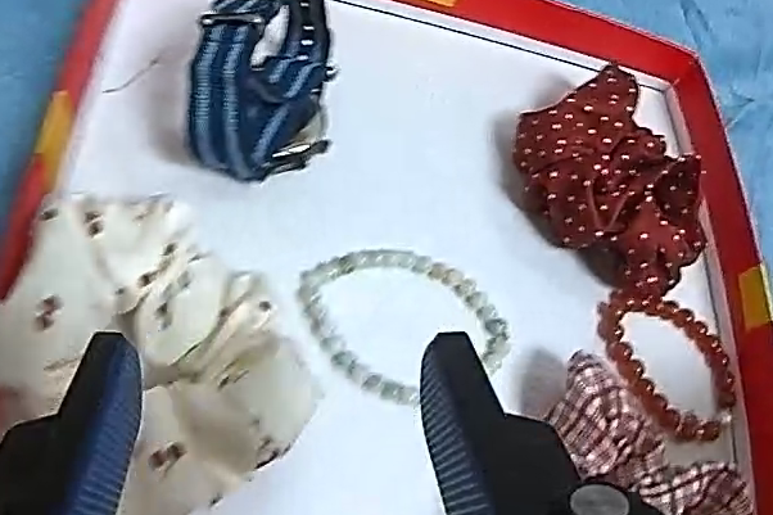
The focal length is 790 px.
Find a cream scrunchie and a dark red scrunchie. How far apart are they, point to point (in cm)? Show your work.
Cream scrunchie: pixel (163, 331), depth: about 19.1 cm
Dark red scrunchie: pixel (606, 171), depth: about 26.5 cm
Difference in the image plane: about 15.0 cm
Depth difference = 26.5 - 19.1 = 7.4 cm
Distance = sqrt(difference in the image plane^2 + depth difference^2) = sqrt(15.0^2 + 7.4^2) = 16.7 cm
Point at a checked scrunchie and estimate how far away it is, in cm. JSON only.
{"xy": [651, 466], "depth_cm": 20.9}
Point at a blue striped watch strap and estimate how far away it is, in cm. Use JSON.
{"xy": [260, 87], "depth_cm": 23.6}
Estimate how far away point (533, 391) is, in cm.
23.7
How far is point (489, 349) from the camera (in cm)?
24.3
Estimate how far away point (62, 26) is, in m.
0.289
